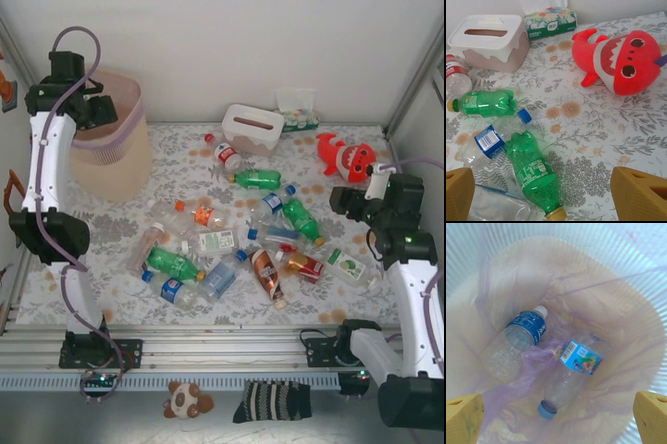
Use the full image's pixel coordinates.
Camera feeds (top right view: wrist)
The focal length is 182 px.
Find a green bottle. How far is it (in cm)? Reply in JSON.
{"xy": [531, 173], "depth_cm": 28.3}
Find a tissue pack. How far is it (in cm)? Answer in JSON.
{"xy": [550, 18], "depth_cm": 47.4}
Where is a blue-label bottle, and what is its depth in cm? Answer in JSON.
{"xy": [493, 140], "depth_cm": 33.6}
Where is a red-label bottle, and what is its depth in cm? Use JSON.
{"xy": [456, 76], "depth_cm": 42.6}
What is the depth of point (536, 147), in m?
0.32
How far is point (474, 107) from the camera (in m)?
0.39
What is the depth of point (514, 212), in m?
0.29
